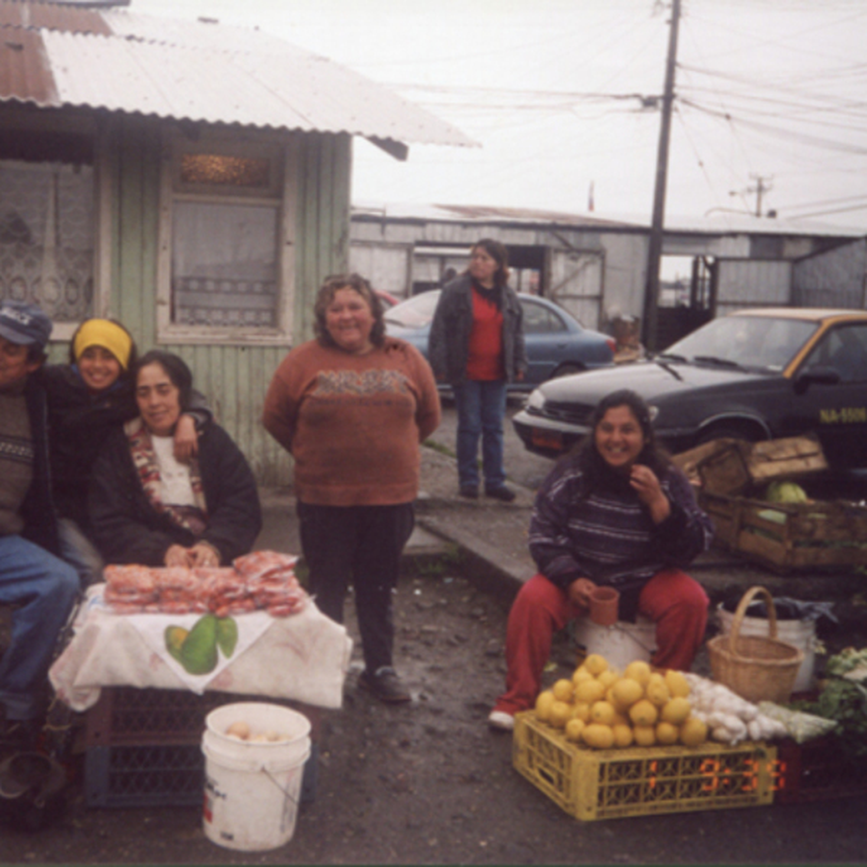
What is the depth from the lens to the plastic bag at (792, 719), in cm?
381.4
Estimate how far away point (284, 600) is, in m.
3.607
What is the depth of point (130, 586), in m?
3.596
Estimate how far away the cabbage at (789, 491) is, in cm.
679.7
